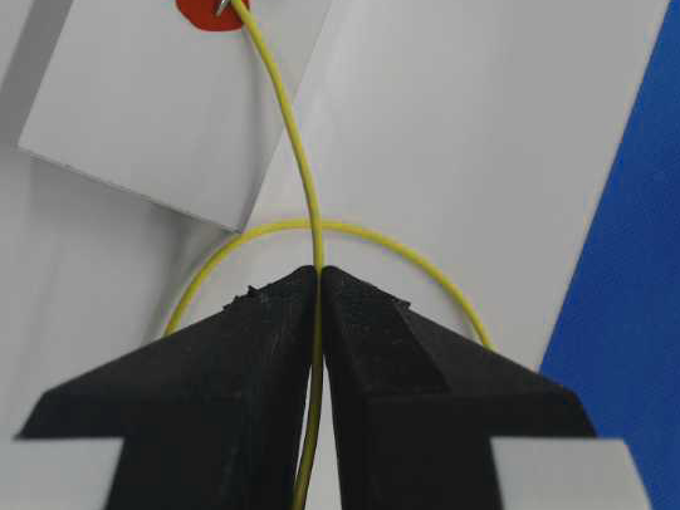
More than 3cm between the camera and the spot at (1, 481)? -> Yes.
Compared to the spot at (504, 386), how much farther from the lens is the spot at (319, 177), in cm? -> Approx. 12.8cm.
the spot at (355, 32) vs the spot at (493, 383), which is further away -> The spot at (355, 32).
